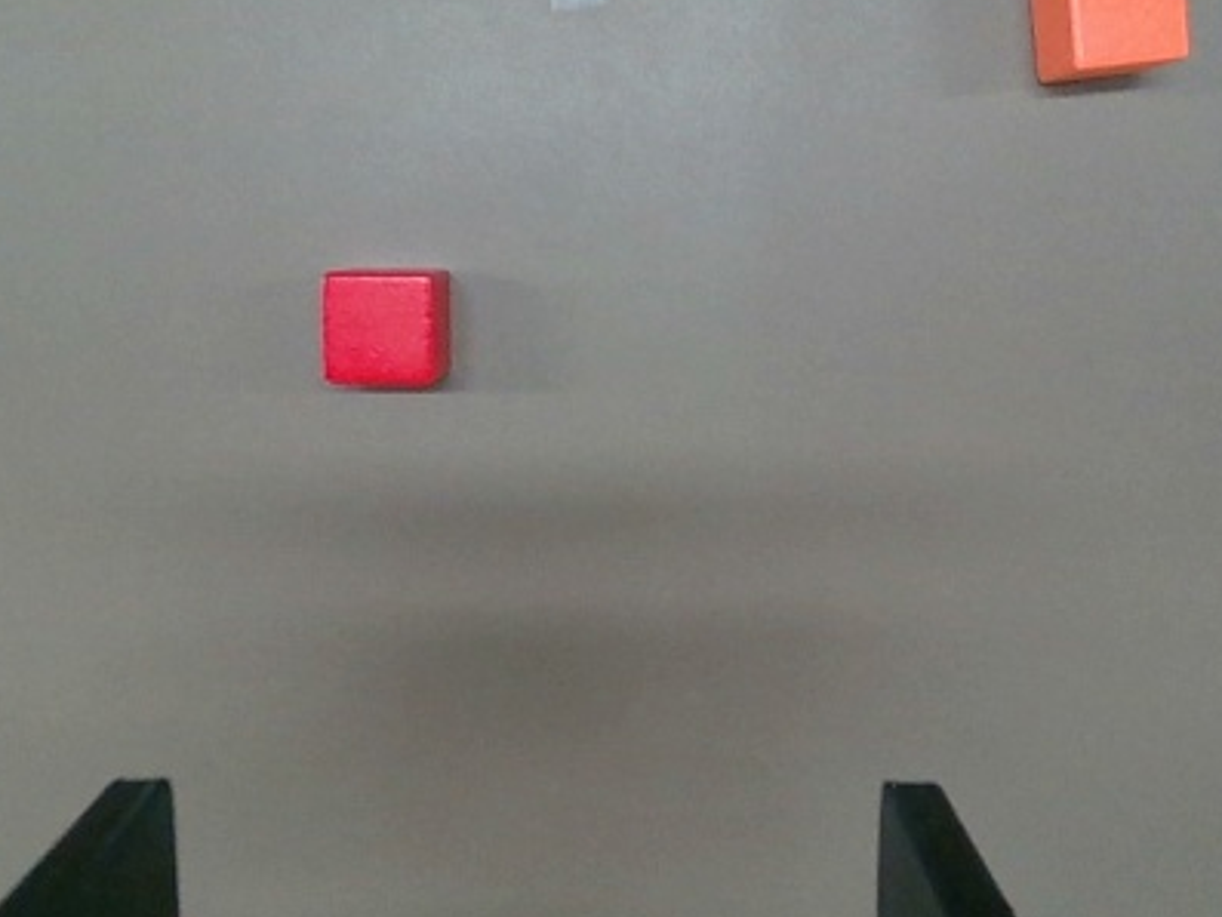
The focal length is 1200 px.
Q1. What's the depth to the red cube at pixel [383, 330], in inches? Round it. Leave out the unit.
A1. 21

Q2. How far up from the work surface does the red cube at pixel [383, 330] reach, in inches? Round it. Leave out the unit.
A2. 2

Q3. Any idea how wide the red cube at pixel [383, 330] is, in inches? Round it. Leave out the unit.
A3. 2

